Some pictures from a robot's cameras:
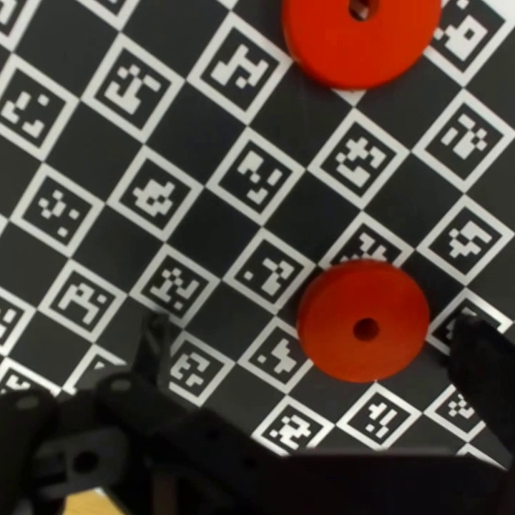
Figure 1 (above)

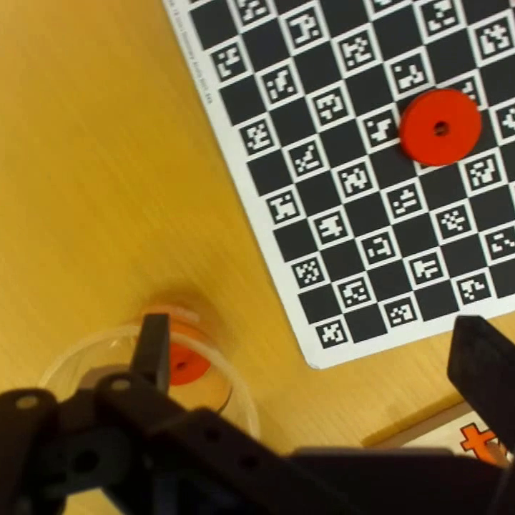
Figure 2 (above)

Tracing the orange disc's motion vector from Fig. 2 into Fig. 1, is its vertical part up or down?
down

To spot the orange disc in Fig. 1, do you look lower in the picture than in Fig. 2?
yes

